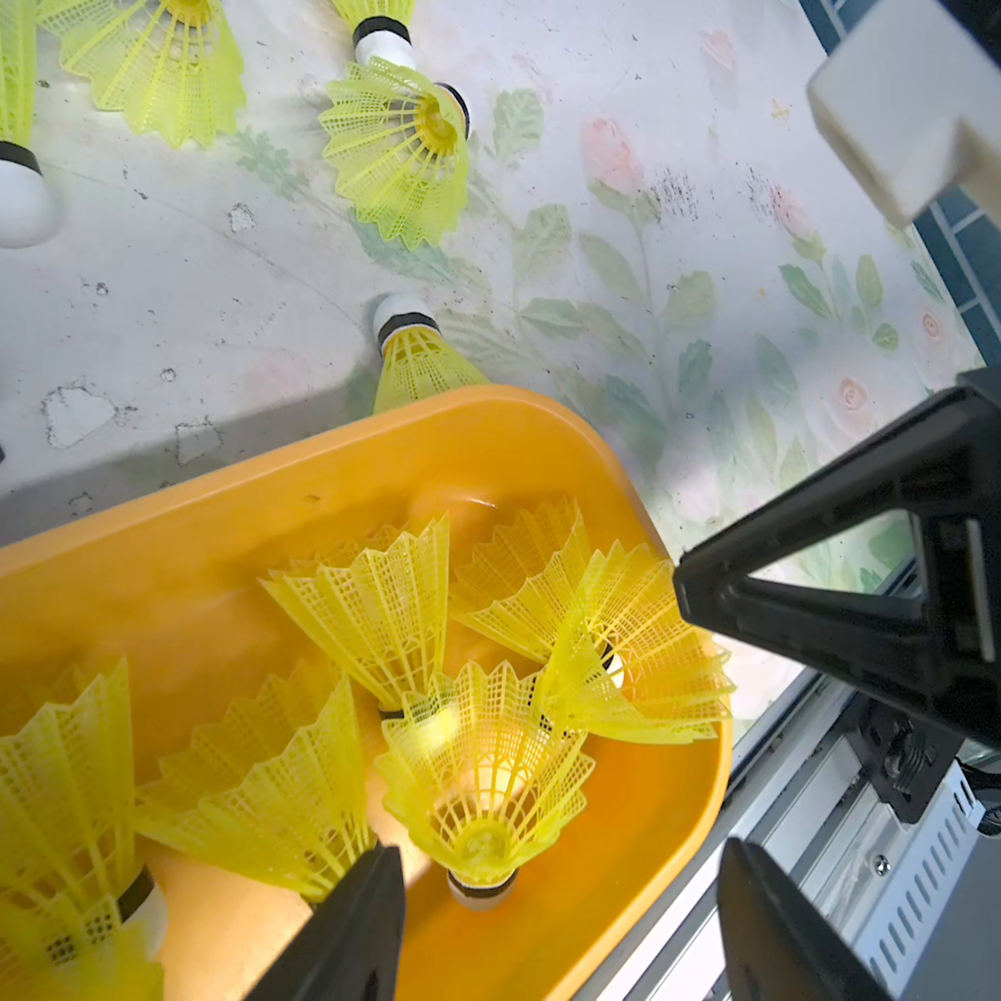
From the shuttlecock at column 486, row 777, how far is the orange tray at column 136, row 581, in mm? They're about 116 mm apart.
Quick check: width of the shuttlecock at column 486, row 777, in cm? Around 6.4 cm across.
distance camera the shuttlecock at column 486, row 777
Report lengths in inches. 7.3 in or so.
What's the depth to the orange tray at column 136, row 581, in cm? Somewhere near 15.5 cm.
